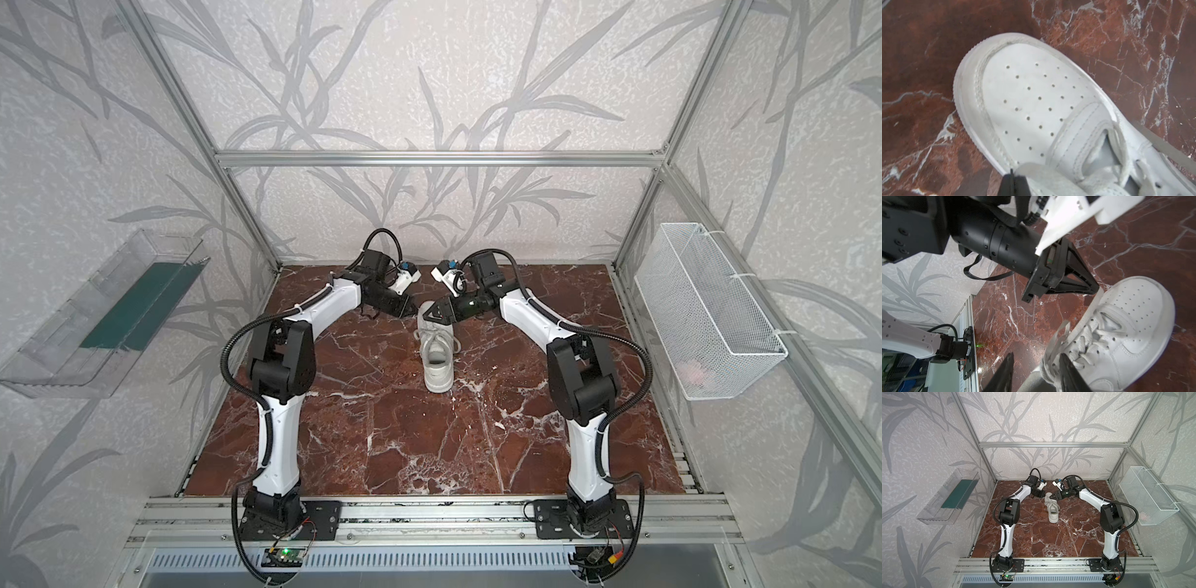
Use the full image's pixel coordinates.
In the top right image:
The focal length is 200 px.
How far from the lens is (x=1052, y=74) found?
125 millimetres

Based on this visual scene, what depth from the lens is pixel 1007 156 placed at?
0.389 ft

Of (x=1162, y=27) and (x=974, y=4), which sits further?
(x=1162, y=27)

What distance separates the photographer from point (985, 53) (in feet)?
0.378

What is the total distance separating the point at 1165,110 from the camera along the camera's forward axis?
0.251 meters

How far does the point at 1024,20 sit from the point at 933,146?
12.1 cm

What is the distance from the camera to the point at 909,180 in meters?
0.138

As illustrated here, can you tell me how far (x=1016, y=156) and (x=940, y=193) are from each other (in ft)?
0.241

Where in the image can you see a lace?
[1058,191]

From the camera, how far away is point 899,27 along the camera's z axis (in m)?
0.132

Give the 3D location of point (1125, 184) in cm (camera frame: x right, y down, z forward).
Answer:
(4.5, 4.2, 12.1)

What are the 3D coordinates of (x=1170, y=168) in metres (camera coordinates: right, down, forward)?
(0.079, 0.039, 0.141)

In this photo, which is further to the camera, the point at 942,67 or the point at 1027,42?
the point at 942,67

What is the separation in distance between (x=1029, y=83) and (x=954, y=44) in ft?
0.249

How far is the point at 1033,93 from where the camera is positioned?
11.6 centimetres

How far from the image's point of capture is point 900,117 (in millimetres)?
134

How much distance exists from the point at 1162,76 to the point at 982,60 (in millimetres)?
221

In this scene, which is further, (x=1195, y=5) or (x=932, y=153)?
(x=1195, y=5)
